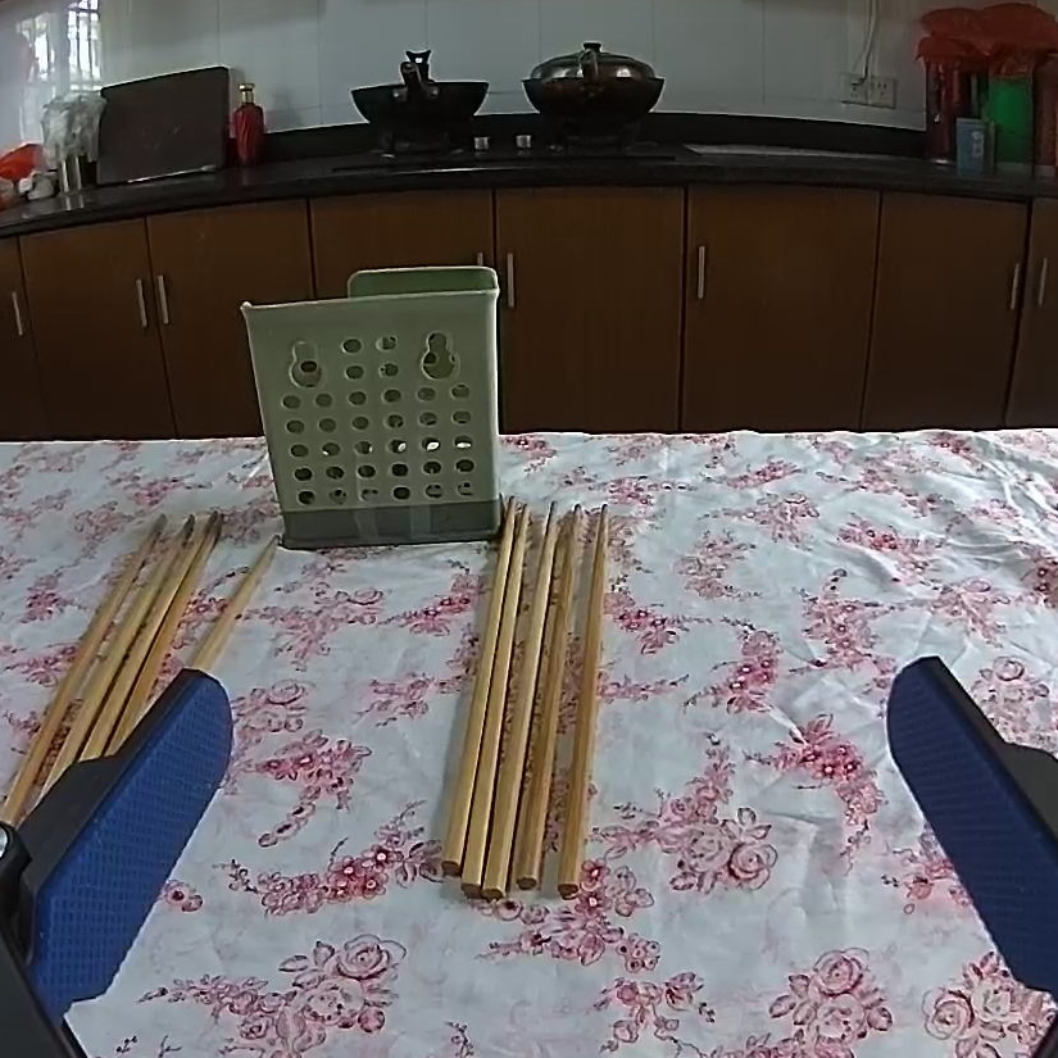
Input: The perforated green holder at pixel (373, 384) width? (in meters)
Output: about 0.127 meters
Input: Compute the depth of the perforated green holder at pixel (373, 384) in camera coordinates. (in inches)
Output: about 15.9 inches
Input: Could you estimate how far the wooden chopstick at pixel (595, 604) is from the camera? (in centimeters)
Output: about 38.2 centimeters
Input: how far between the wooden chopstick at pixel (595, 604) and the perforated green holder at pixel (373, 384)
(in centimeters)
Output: about 16.0 centimeters
